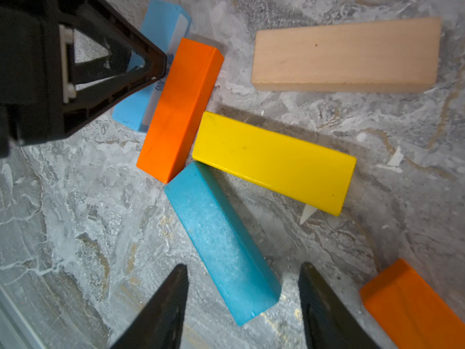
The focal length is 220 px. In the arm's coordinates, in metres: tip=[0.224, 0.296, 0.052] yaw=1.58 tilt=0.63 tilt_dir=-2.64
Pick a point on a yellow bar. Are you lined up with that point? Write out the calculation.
Yellow bar: at (273, 162)
Spot straight below the gripper: (268, 247)
Error right in the image ≈ 0.006 m
Error up in the image ≈ 0.048 m
Image right, in the arm's axes = (cos(yaw), sin(yaw)) = (cos(1.58), sin(1.58)) = (-0.009, 1.000)
Image up, in the arm's axes = (-sin(yaw), cos(yaw)) = (-1.000, -0.009)
Move = error right * image right + error up * image up = 0.006 * (-0.009, 1.000) + 0.048 * (-1.000, -0.009) = (-0.048, 0.006) m
Target = tip + move = (0.224, 0.296) + (-0.048, 0.006) = (0.176, 0.302) m
Distance to move = sqrt((-0.048)^2 + 0.006^2) = 0.048 m
Lined up (within 0.02 m)? 0.048 >= 0.02, so no
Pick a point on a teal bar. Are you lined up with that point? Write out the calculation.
Teal bar: at (219, 237)
Spot straight below the gripper: (268, 247)
Error right in the image ≈ -0.027 m
Error up in the image ≈ 0.007 m
Image right, in the arm's axes = (cos(yaw), sin(yaw)) = (cos(1.58), sin(1.58)) = (-0.009, 1.000)
Image up, in the arm's axes = (-sin(yaw), cos(yaw)) = (-1.000, -0.009)
Move = error right * image right + error up * image up = -0.027 * (-0.009, 1.000) + 0.007 * (-1.000, -0.009) = (-0.007, -0.027) m
Target = tip + move = (0.224, 0.296) + (-0.007, -0.027) = (0.217, 0.269) m
Distance to move = sqrt((-0.007)^2 + (-0.027)^2) = 0.028 m
Lined up (within 0.02 m)? 0.028 >= 0.02, so no
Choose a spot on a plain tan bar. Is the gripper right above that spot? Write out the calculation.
Plain tan bar: at (346, 53)
Spot straight below the gripper: (268, 247)
Error right in the image ≈ 0.045 m
Error up in the image ≈ 0.101 m
Image right, in the arm's axes = (cos(yaw), sin(yaw)) = (cos(1.58), sin(1.58)) = (-0.009, 1.000)
Image up, in the arm's axes = (-sin(yaw), cos(yaw)) = (-1.000, -0.009)
Move = error right * image right + error up * image up = 0.045 * (-0.009, 1.000) + 0.101 * (-1.000, -0.009) = (-0.101, 0.044) m
Target = tip + move = (0.224, 0.296) + (-0.101, 0.044) = (0.123, 0.340) m
Distance to move = sqrt((-0.101)^2 + 0.044^2) = 0.110 m
Lined up (within 0.02 m)? 0.110 >= 0.02, so no
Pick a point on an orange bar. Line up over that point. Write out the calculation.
Orange bar: at (179, 106)
Spot straight below the gripper: (268, 247)
Error right in the image ≈ -0.056 m
Error up in the image ≈ 0.083 m
Image right, in the arm's axes = (cos(yaw), sin(yaw)) = (cos(1.58), sin(1.58)) = (-0.009, 1.000)
Image up, in the arm's axes = (-sin(yaw), cos(yaw)) = (-1.000, -0.009)
Move = error right * image right + error up * image up = -0.056 * (-0.009, 1.000) + 0.083 * (-1.000, -0.009) = (-0.082, -0.057) m
Target = tip + move = (0.224, 0.296) + (-0.082, -0.057) = (0.142, 0.239) m
Distance to move = sqrt((-0.082)^2 + (-0.057)^2) = 0.100 m
Already lined up (within 0.02 m)? 0.100 >= 0.02, so no
